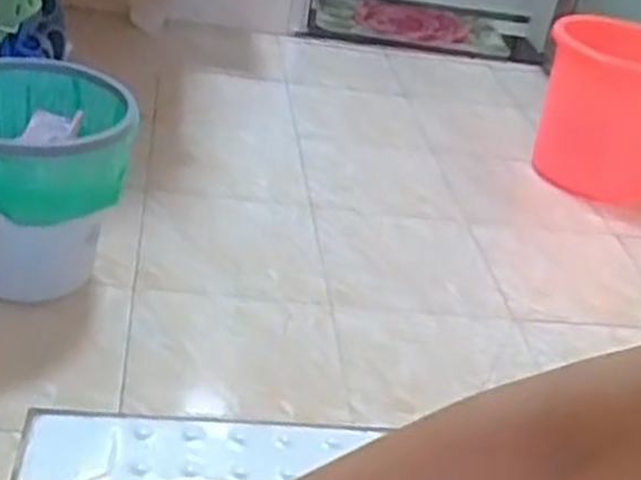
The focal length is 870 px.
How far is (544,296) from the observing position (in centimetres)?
146.4

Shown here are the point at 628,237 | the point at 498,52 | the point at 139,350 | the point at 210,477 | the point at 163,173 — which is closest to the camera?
the point at 210,477

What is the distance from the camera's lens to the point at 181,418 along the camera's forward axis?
108.2cm

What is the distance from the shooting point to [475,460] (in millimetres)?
373

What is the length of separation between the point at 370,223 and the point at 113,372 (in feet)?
1.998

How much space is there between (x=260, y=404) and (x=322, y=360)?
0.130 metres

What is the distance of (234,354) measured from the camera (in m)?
1.186

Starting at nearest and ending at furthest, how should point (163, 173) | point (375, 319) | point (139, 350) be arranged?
point (139, 350) < point (375, 319) < point (163, 173)

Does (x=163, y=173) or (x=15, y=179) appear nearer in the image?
(x=15, y=179)

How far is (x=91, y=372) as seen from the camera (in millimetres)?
1116

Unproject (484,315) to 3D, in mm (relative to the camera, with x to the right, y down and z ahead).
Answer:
(254, 117, 1363)

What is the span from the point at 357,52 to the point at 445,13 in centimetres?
60.2

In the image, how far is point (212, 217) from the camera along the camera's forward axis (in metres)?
1.451

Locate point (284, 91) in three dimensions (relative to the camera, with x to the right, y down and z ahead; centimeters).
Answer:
(-8.3, -34.3, 201.9)

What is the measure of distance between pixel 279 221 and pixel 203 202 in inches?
5.25

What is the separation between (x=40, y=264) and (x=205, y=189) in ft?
1.251

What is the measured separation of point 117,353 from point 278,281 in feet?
0.990

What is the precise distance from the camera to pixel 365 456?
0.405m

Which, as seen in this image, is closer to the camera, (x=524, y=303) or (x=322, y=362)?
(x=322, y=362)

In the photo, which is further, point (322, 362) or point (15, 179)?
point (322, 362)

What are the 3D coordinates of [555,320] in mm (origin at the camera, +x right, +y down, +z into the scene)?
(365, 124, 1368)

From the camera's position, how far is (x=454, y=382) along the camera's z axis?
3.958ft

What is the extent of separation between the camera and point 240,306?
4.209ft
